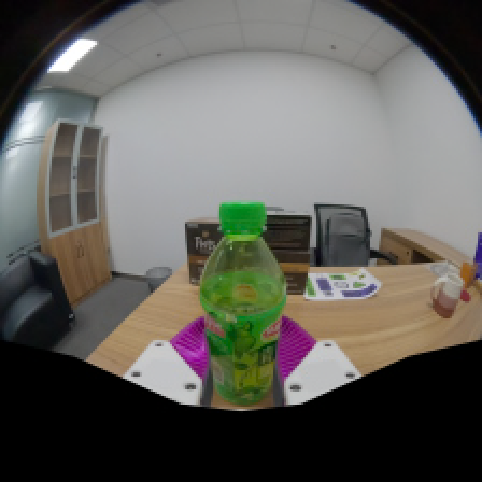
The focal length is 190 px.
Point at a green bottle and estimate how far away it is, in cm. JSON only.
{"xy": [244, 287], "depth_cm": 8.8}
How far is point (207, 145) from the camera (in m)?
1.483
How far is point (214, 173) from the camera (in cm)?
153.9
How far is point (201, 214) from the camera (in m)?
1.640
